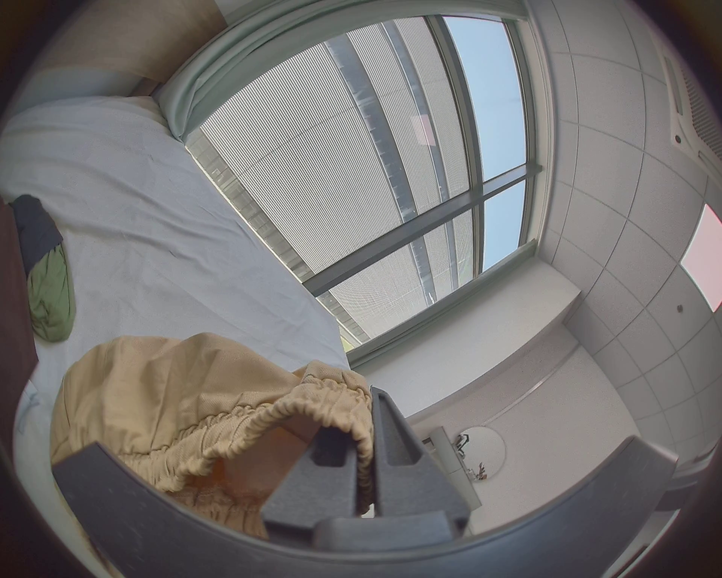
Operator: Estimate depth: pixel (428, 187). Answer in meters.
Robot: 1.359 m.
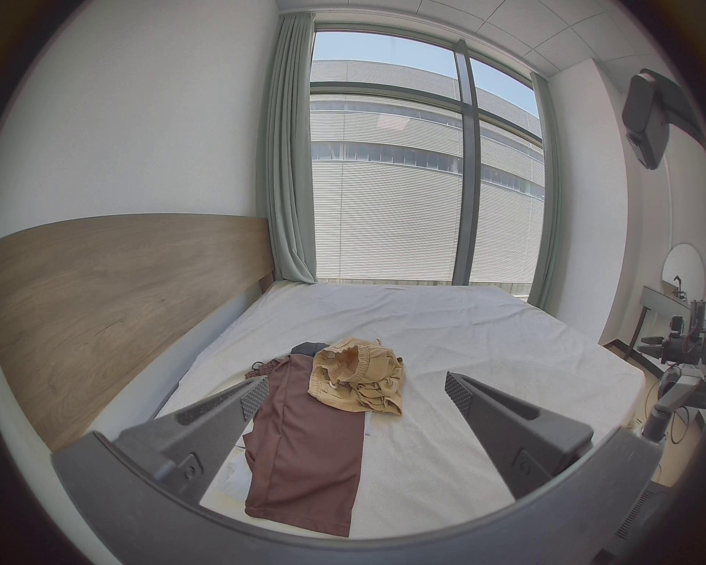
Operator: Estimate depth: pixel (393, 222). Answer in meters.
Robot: 1.487 m.
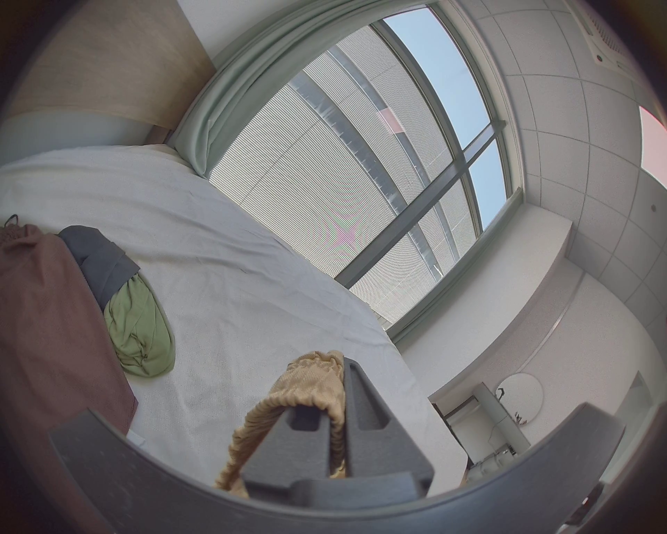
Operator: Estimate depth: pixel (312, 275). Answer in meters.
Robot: 1.067 m.
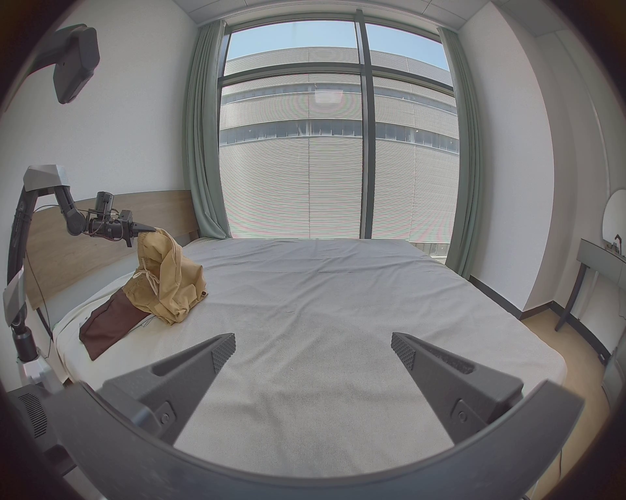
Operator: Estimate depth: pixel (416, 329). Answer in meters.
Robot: 0.419 m.
